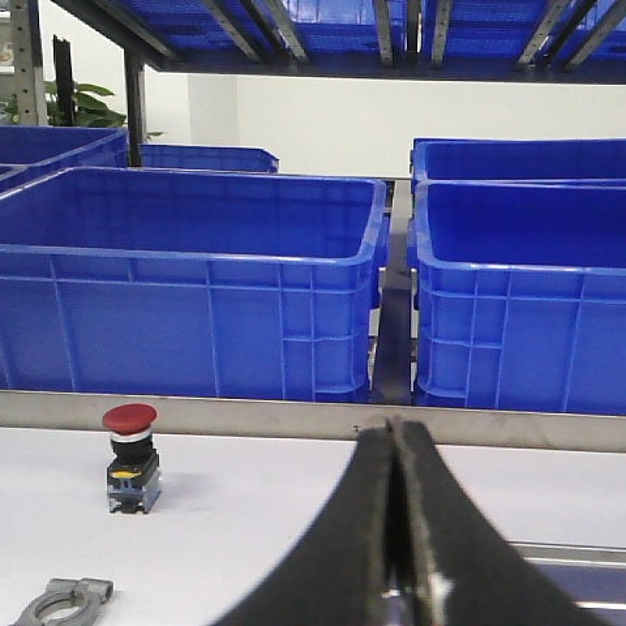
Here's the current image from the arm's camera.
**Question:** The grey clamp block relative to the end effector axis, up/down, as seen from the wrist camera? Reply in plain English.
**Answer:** In the gripper frame, the grey clamp block's up/down displacement from the approach line is 23.2cm down.

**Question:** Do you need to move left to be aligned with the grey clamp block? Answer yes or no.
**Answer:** Yes

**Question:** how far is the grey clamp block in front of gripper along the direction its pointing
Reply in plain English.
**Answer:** The fingertips would come level with the grey clamp block after a forward move of 20.3cm.

